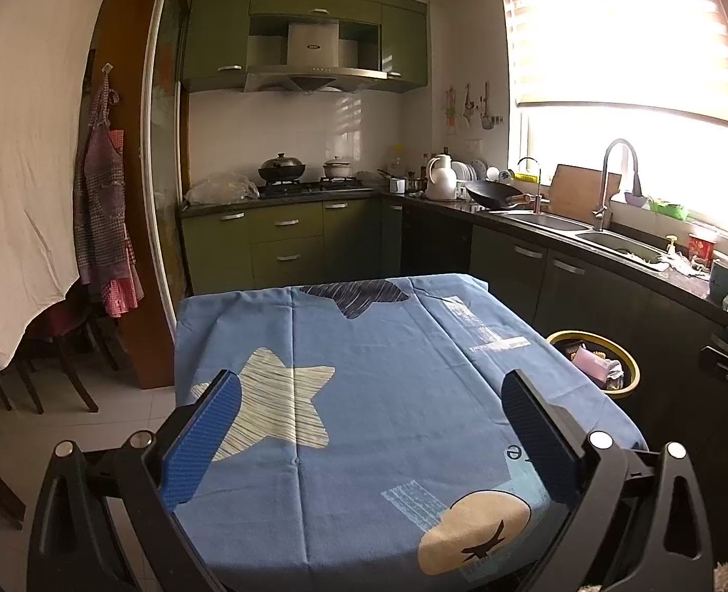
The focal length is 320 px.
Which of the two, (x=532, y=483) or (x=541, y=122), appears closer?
(x=532, y=483)

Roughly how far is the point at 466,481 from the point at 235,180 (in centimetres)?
196.3

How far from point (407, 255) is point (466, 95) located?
4.035 ft

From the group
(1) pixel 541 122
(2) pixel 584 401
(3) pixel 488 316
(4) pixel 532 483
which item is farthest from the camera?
(1) pixel 541 122

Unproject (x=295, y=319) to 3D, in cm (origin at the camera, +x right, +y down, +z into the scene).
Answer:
(-13.0, 4.5, 59.2)

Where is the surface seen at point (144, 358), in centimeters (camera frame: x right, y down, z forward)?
(-108.6, 31.8, 127.2)

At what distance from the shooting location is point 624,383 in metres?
0.47

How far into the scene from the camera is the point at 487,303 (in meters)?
0.64

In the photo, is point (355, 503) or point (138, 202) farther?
point (138, 202)

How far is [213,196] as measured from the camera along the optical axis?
1.70m

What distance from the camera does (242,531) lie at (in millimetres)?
216

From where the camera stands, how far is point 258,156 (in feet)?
6.89

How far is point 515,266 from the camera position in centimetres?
111.1

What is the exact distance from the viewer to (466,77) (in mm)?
1728

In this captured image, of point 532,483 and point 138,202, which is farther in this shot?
point 138,202

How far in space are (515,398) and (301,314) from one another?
54.9 centimetres

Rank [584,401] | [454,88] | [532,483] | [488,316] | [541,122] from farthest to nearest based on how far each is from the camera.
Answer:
[454,88], [541,122], [488,316], [584,401], [532,483]

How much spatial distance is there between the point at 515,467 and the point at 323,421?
231mm

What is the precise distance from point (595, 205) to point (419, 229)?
0.96 metres

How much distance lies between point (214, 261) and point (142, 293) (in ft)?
2.16

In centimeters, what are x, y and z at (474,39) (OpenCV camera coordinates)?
(74.7, -174.9, 153.3)

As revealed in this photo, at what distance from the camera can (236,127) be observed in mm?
1951

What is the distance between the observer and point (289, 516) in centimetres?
23.9
